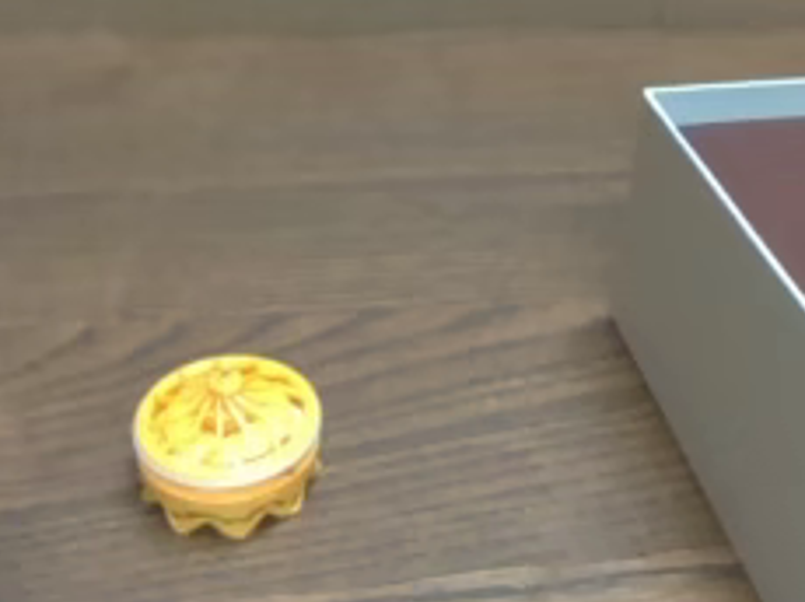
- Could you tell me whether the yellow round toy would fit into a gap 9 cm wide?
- Yes.
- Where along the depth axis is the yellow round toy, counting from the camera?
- Approximately 31.1 cm.
